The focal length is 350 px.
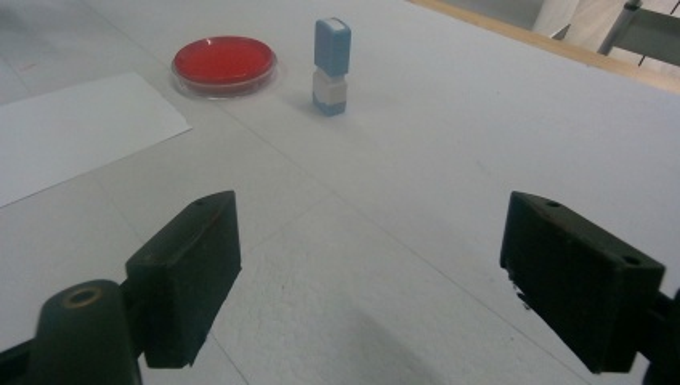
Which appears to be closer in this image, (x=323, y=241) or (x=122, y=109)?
(x=323, y=241)

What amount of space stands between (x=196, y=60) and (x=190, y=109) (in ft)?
0.170

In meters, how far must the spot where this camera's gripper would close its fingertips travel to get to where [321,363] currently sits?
0.066

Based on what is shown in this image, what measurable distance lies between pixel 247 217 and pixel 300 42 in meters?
0.216

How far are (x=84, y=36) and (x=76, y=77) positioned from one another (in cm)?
8.0

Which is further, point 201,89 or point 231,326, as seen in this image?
point 201,89

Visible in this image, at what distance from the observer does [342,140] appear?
0.232 meters

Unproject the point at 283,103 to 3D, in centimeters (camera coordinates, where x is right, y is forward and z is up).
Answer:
(-4.2, 25.8, 6.5)

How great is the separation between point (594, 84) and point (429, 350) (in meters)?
0.299

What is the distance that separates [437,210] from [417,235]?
0.86 inches

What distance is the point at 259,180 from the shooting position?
20.2cm

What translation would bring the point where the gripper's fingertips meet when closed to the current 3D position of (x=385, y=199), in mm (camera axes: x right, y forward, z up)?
(17, 84, 2)

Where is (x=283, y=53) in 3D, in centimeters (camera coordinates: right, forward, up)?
(-5.1, 31.4, 12.5)

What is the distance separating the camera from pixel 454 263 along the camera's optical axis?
170 mm

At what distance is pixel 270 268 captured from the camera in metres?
0.163

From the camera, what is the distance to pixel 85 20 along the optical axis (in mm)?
345

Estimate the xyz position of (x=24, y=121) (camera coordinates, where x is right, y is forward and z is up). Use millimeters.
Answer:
(-207, 228, 47)

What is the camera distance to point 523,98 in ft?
0.924

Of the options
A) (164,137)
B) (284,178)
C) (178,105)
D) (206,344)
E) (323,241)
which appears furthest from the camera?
(178,105)

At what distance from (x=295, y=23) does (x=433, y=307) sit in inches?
12.67

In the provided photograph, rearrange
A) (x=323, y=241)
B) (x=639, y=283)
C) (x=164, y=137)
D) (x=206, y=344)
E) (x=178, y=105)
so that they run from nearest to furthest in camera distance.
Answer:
(x=639, y=283) → (x=206, y=344) → (x=323, y=241) → (x=164, y=137) → (x=178, y=105)

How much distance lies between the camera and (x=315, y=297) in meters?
0.154

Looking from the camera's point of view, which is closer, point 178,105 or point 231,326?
point 231,326

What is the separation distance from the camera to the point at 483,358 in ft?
0.459

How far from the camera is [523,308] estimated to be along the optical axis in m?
0.156

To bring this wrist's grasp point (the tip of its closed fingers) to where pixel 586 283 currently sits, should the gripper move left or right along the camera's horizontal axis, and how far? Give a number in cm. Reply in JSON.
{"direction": "right", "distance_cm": 4.0}

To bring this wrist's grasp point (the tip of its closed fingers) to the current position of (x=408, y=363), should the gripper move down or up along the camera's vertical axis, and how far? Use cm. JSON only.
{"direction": "down", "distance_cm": 6.1}
